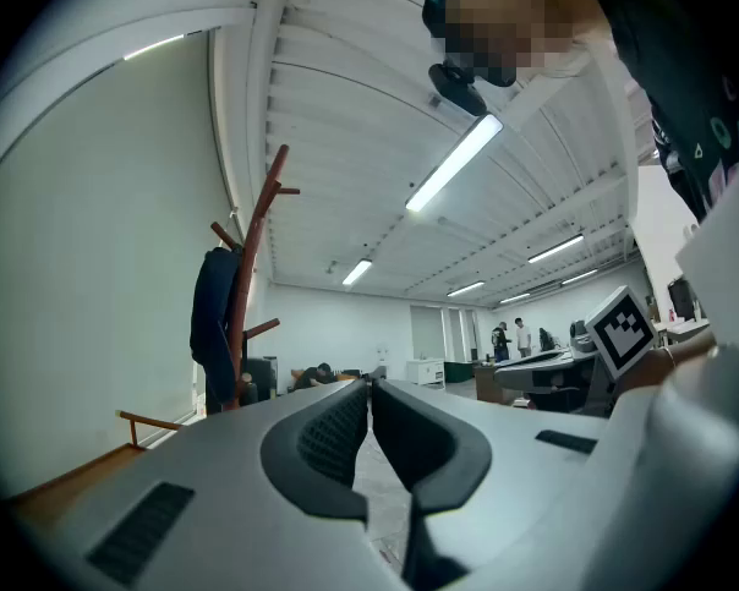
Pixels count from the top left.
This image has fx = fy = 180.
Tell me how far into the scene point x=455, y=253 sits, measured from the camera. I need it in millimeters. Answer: It's roughly 3518 mm from the lens.
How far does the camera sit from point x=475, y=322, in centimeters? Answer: Somewhere near 505.5 cm.
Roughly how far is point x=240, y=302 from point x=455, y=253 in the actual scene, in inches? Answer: approx 152.2 in
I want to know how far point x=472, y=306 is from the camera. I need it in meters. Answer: It's 5.234 m away.
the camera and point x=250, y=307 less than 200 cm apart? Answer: No
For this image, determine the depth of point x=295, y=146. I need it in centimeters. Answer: 149.7 cm from the camera.
